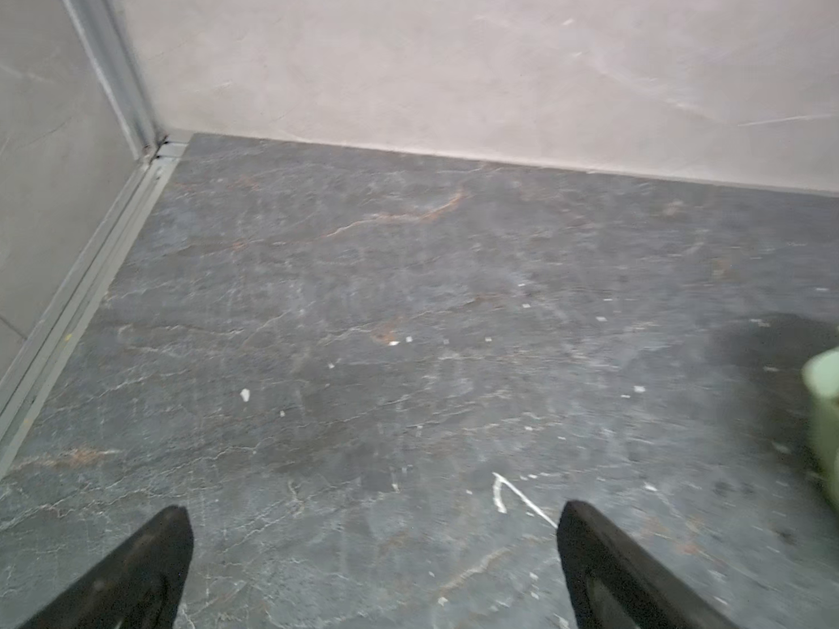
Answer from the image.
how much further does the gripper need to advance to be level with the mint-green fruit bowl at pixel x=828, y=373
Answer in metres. 0.165
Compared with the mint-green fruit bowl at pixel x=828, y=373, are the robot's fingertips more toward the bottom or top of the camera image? bottom
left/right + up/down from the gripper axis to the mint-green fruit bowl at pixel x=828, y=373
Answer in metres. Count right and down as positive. [0.332, 0.069]
